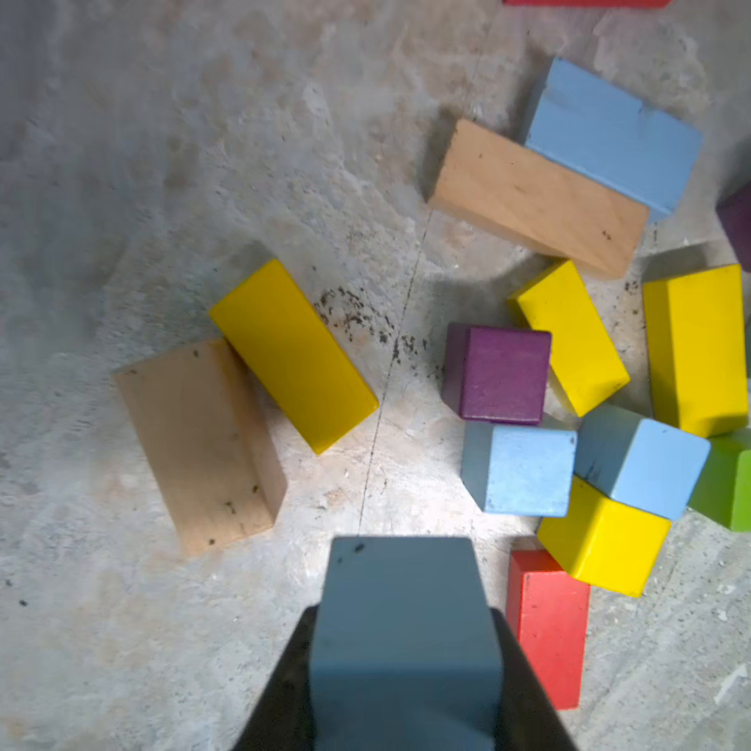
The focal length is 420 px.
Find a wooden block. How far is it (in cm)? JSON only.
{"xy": [502, 186], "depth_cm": 14.3}
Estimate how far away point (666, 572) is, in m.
0.190
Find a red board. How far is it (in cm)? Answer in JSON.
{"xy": [548, 598], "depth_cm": 16.8}
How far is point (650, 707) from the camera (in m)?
0.201
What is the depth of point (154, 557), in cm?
16.4
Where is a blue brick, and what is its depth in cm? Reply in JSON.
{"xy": [589, 126], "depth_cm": 14.3}
